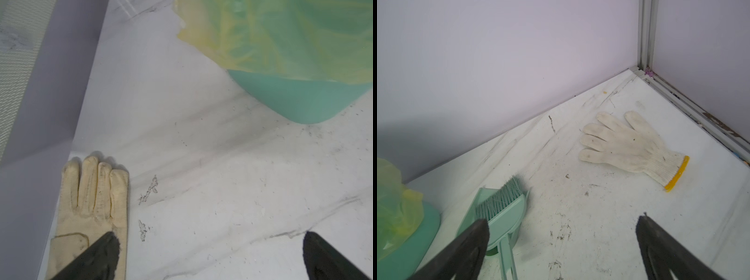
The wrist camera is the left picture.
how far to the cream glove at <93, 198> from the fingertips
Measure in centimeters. It measures 28 centimeters.
